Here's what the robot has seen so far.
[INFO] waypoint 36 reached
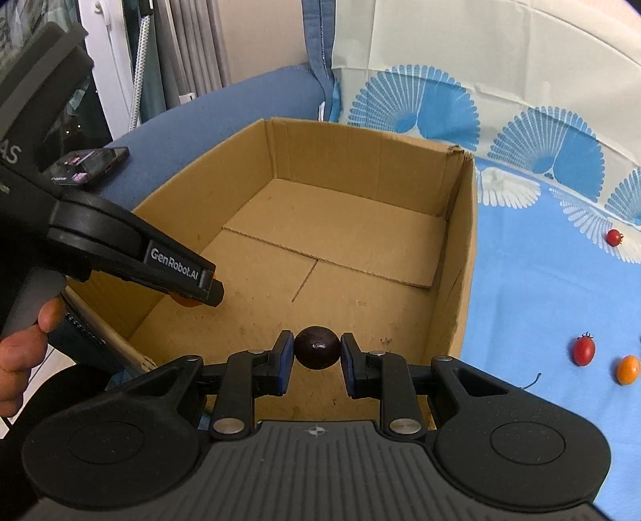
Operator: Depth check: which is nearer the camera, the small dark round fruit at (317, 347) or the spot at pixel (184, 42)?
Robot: the small dark round fruit at (317, 347)
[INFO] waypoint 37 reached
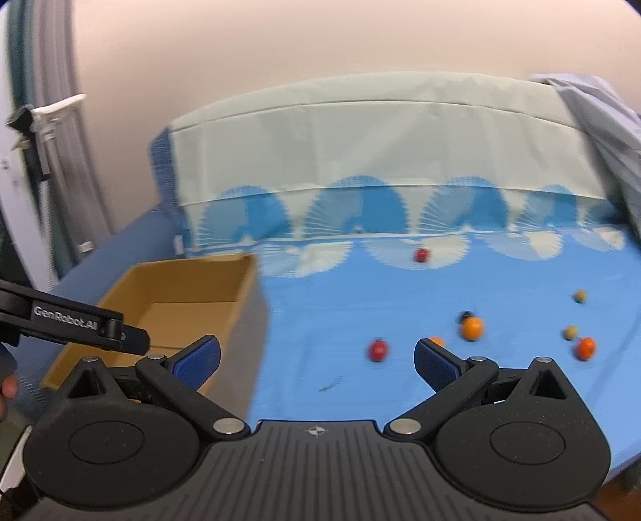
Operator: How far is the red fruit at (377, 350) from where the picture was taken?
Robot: 44 centimetres
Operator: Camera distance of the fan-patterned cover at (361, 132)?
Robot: 68 centimetres
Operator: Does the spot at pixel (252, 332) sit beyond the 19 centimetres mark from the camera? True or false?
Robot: true
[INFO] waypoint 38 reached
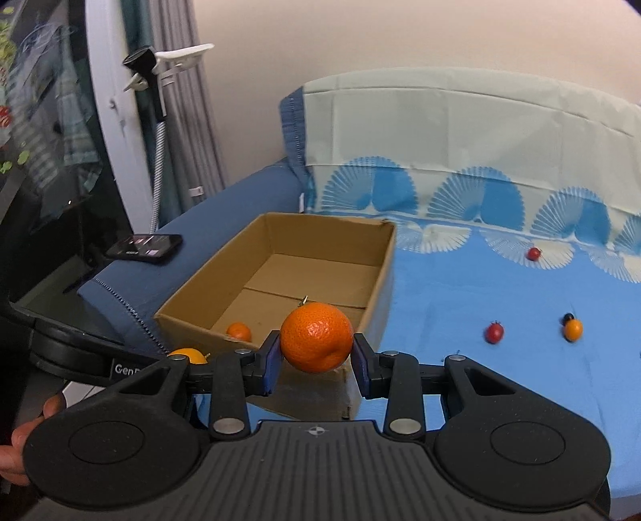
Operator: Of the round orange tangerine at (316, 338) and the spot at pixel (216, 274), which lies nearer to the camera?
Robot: the round orange tangerine at (316, 338)
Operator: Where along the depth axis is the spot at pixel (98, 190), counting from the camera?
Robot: 123 centimetres
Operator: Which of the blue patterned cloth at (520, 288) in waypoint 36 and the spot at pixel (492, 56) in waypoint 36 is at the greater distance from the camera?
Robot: the spot at pixel (492, 56) in waypoint 36
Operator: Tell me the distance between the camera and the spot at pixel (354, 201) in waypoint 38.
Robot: 82 centimetres
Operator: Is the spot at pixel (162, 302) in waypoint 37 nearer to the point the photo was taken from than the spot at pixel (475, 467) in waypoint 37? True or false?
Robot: false
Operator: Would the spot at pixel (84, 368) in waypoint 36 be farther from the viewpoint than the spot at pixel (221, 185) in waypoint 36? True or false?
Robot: false
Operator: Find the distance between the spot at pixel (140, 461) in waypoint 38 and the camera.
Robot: 4 centimetres
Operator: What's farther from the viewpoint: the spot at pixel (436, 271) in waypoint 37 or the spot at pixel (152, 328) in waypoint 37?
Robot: the spot at pixel (436, 271) in waypoint 37
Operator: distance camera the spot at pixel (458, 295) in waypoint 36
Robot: 17 centimetres
